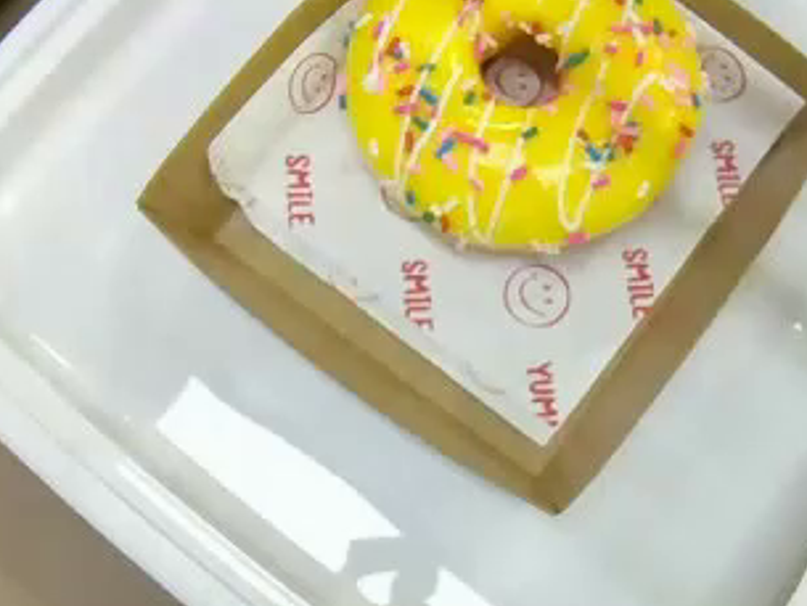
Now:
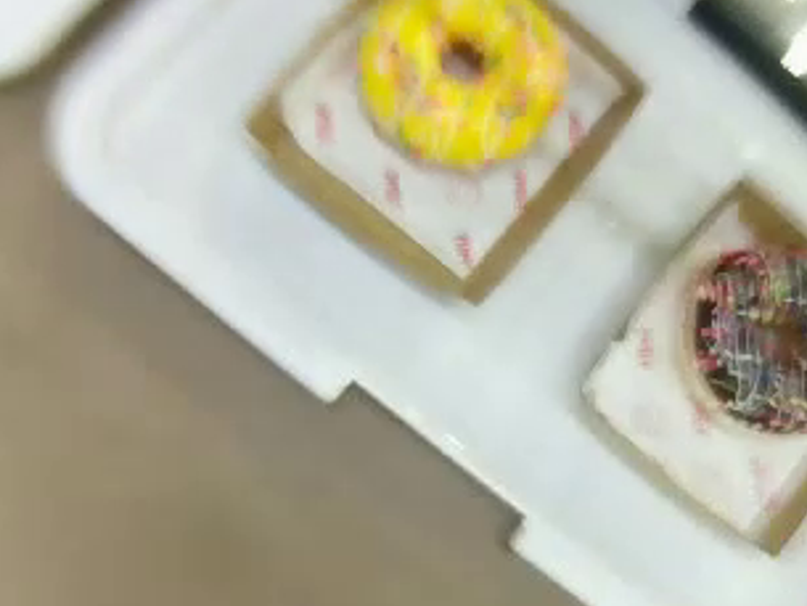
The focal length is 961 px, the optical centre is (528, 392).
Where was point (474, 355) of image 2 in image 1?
[566, 584]
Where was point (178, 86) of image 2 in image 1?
[66, 147]
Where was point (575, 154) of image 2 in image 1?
[730, 217]
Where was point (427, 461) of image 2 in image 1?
out of view
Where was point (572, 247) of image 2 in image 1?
[736, 381]
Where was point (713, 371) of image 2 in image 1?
out of view
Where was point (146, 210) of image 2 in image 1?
out of view
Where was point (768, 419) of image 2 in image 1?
out of view
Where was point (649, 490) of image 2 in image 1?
out of view
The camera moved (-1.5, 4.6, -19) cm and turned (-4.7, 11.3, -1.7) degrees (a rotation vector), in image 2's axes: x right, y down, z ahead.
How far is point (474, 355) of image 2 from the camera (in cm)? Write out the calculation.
In image 1: (566, 584)
Lens distortion: small
Corrected for the turn = (566, 584) rotated by (4.7, -11.3, 1.7) degrees = (371, 503)
Parallax in y = 503 - 355 = 148 px
Pixels from centre = 503 - 392 = 111 px
Depth = (focal length × move down - pixels from centre × move ahead) / parallax = (961 × 4.6 - 111 × (-19)) / 148 = (4420.6 - (-2109)) / 148 = 6529.6 / 148 = 44.1 cm
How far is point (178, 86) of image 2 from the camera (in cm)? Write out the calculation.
In image 1: (66, 147)
Lens distortion: too large to triangulate
Depth by eye ≈ 39.7 cm
